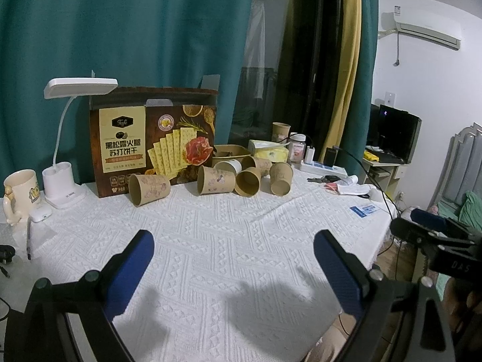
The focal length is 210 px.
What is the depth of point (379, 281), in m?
0.061
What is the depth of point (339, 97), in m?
1.035
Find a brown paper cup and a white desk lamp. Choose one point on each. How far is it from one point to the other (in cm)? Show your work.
Brown paper cup: at (147, 189), depth ≈ 42.3 cm
White desk lamp: at (61, 190), depth ≈ 37.8 cm
Difference in the image plane ≈ 23.8 cm
Depth difference = 42.3 − 37.8 = 4.5 cm
Total distance = √(difference in the image plane² + depth difference²) = √(23.8² + 4.5²) = 24.2 cm
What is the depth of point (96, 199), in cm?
42.7
